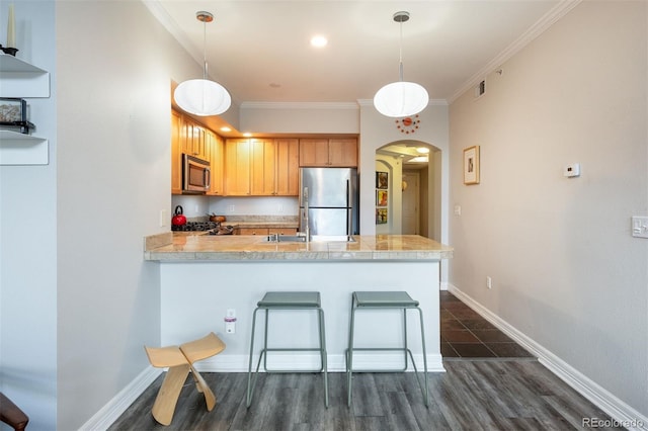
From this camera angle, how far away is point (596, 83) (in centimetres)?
201

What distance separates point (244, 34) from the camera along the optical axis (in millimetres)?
2697

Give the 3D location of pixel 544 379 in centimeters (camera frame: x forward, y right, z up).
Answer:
(223, 152, -113)

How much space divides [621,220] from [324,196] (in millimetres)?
3228

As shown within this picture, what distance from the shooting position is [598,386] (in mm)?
1973

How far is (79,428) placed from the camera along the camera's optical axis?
1601 millimetres

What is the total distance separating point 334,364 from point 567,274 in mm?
1751

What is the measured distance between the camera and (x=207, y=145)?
4.23 meters

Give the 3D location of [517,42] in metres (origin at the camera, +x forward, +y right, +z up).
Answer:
(2.78, 1.66, 1.48)

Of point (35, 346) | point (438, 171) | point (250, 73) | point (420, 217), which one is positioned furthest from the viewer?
point (420, 217)

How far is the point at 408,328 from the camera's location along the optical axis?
236cm

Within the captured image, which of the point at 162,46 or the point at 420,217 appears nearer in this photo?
the point at 162,46

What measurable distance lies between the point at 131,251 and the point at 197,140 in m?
2.22

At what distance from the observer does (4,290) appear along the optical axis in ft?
4.77

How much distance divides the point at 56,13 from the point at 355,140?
3860 millimetres

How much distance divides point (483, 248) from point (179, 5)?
11.5ft

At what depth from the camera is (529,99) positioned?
269 centimetres

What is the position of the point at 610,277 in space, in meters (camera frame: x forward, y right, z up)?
(1.92, 1.69, -0.37)

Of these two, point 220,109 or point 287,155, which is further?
point 287,155

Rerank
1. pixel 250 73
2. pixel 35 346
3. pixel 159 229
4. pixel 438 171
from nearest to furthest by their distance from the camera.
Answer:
pixel 35 346, pixel 159 229, pixel 250 73, pixel 438 171

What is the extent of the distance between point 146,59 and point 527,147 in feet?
9.81

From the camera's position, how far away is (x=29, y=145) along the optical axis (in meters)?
1.43

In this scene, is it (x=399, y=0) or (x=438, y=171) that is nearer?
(x=399, y=0)
